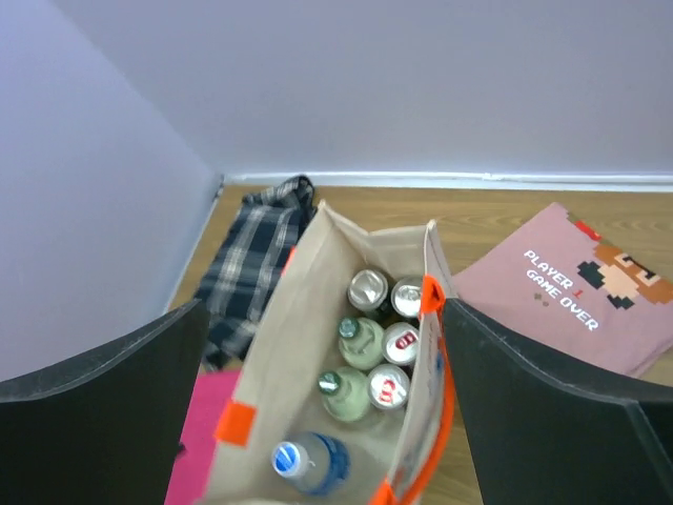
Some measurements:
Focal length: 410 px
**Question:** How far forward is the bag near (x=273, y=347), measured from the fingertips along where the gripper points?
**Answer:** 13.2 centimetres

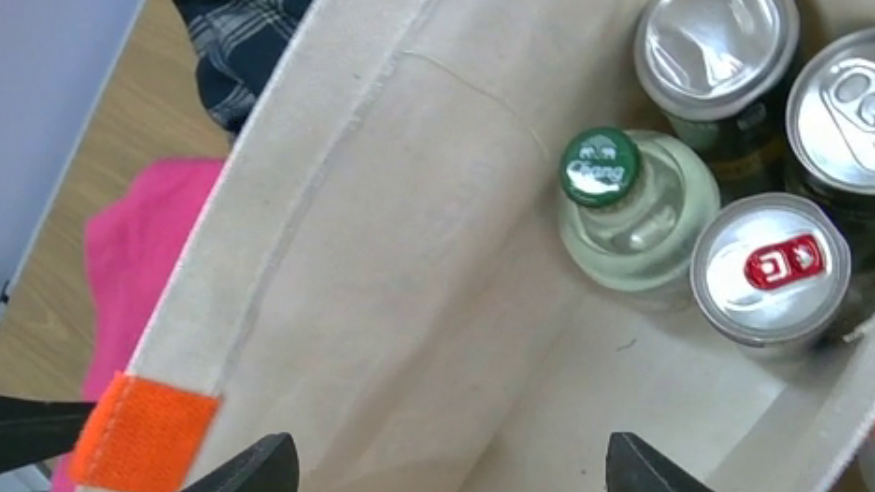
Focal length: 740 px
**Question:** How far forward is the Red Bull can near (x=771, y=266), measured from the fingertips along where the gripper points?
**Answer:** 10.3 centimetres

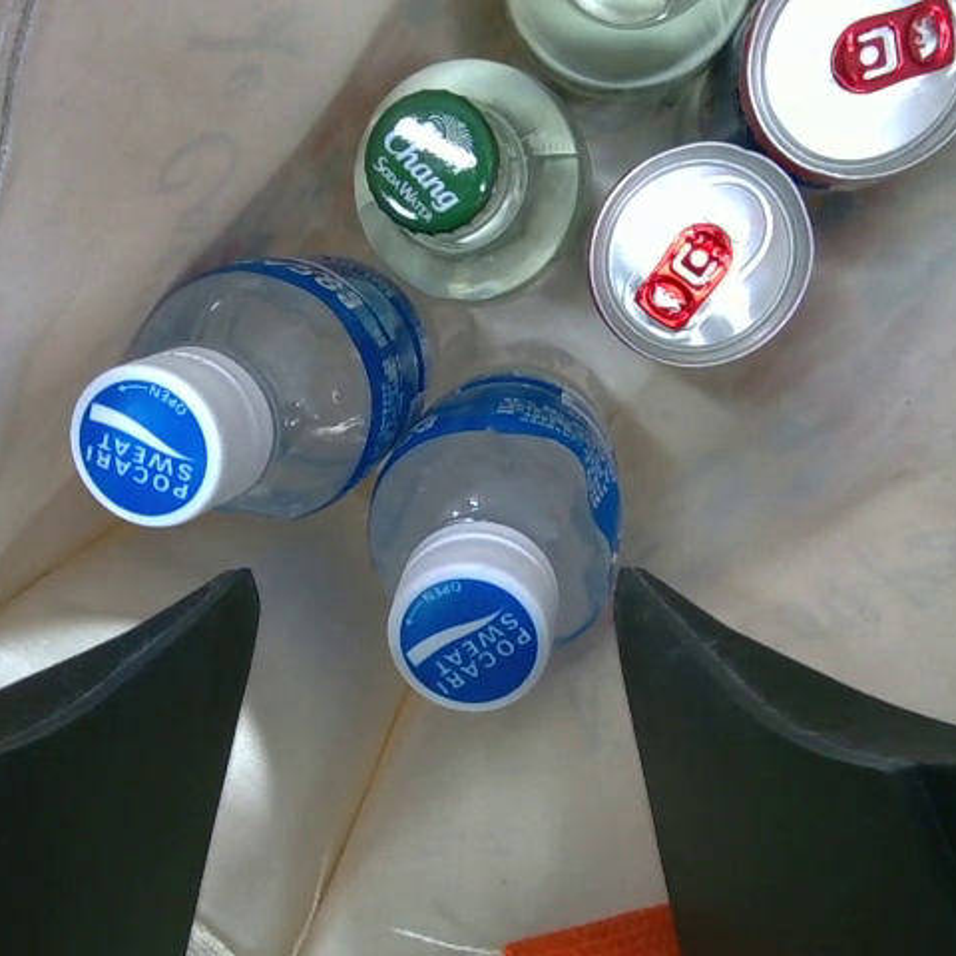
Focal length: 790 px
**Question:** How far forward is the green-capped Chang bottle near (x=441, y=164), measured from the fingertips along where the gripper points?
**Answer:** 6.5 centimetres

